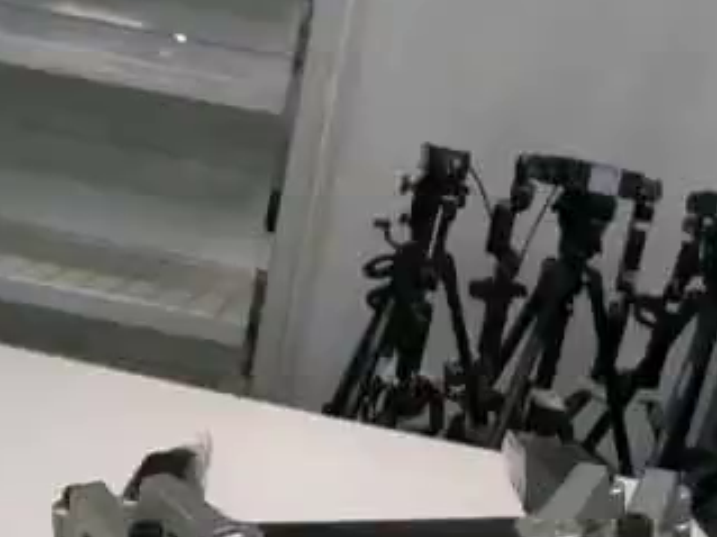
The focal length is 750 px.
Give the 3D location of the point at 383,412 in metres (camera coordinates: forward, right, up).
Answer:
(1.224, 0.040, -0.238)

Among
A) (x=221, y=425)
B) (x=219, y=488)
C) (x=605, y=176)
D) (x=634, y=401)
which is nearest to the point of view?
(x=219, y=488)

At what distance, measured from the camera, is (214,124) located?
149.1 cm

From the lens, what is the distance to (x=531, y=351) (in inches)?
51.59

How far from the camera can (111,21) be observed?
149.0 centimetres

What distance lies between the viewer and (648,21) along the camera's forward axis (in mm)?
1613

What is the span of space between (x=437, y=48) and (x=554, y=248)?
0.50 metres

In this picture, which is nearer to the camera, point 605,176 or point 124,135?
point 605,176

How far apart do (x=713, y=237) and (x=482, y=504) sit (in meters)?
0.93

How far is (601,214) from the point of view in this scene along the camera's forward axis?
4.165ft

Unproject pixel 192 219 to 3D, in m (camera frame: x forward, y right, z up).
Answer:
(1.523, -0.340, 0.099)

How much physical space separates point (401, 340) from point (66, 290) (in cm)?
54.0

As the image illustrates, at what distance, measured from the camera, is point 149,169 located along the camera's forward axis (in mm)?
1510

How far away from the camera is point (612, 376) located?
1.39 m

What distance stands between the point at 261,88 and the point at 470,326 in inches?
26.14

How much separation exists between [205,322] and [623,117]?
1.04 metres

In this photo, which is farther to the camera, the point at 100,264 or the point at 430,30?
the point at 430,30

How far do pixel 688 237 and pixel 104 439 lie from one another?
48.86 inches

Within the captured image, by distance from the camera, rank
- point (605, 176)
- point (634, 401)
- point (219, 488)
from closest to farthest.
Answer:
point (219, 488), point (605, 176), point (634, 401)

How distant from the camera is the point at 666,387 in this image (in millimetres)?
1510

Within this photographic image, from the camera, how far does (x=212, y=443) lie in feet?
1.97

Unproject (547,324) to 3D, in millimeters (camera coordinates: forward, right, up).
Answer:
(1309, 331, -100)

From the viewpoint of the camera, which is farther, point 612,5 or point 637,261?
point 612,5
